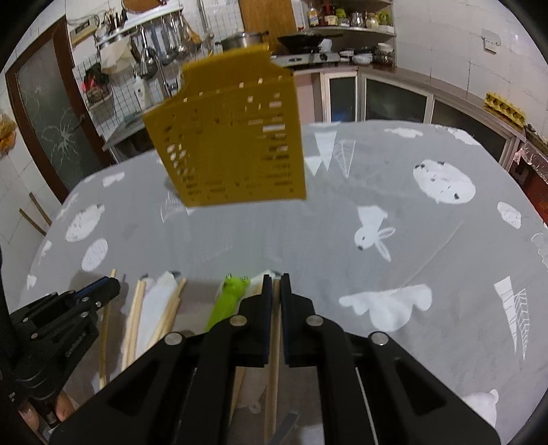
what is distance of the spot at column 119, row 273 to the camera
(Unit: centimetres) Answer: The depth is 19.5cm.
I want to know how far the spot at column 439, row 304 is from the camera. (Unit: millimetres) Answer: It's about 124mm away.
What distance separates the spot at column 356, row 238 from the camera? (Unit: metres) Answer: The camera is 0.184m from the spot at column 356, row 238.
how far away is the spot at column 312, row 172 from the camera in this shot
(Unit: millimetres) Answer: Approximately 259mm.
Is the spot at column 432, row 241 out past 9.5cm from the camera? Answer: Yes.
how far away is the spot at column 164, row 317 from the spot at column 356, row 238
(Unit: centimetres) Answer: About 18.8cm apart.
